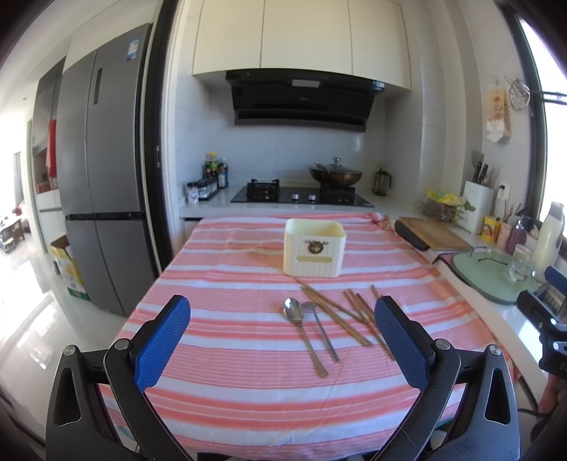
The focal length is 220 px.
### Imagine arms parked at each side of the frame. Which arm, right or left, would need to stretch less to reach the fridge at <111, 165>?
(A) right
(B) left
B

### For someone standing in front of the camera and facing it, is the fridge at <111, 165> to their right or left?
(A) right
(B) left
A

